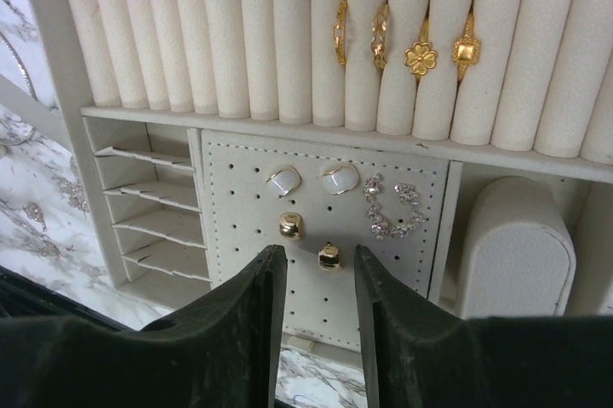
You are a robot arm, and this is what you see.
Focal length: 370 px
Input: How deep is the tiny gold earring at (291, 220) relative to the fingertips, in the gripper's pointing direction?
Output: around 0.013 metres
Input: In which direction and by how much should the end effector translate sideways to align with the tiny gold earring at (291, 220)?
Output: left by 0.012 metres
